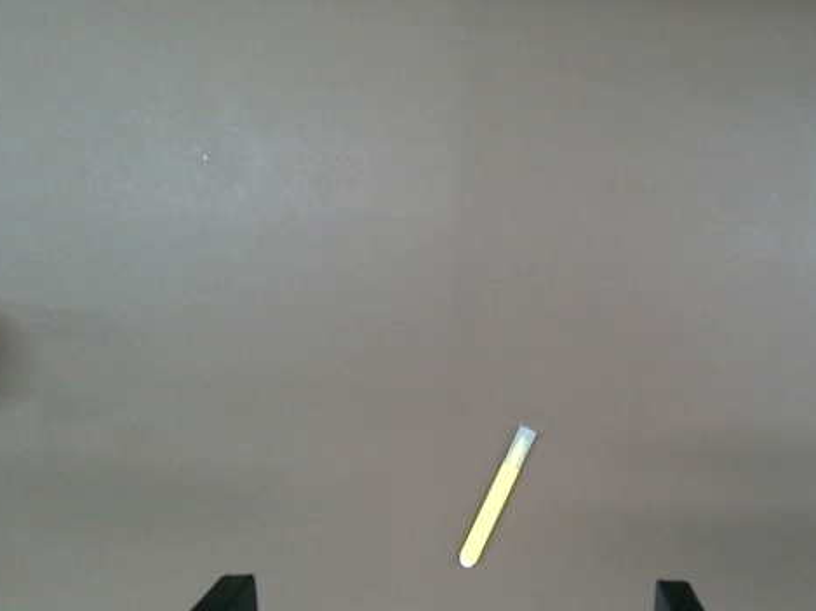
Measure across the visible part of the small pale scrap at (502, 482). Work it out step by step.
Physical size ≈ 13.3 cm
Opposite edges: (464, 566), (528, 429)
Apparent size = sqrt((528 - 464)^2 + (566 - 429)^2) = 151 px
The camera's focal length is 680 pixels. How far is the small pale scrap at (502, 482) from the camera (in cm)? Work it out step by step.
Depth = focal length * physical size / apparent size = 680 * 13.3 / 151 = 59.9 cm
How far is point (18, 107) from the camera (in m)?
0.546
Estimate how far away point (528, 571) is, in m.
0.589
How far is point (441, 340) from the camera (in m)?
0.568
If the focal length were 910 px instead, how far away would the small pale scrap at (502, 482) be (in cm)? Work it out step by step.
Depth = focal length * physical size / apparent size = 910 * 13.3 / 151 = 80.2 cm
